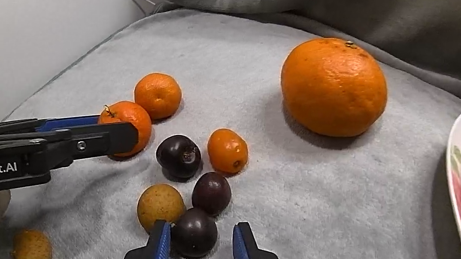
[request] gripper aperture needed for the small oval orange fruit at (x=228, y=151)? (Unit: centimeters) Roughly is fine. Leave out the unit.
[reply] 2
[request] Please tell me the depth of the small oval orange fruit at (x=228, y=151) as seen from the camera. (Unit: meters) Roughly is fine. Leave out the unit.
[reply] 0.15
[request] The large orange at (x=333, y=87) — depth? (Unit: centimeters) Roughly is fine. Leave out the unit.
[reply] 13
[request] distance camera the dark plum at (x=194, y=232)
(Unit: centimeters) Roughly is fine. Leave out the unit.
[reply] 12
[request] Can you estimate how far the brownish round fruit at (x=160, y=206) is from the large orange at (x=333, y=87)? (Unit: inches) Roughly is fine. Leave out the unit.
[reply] 4
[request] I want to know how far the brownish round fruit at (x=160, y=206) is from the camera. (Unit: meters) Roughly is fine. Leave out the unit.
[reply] 0.13
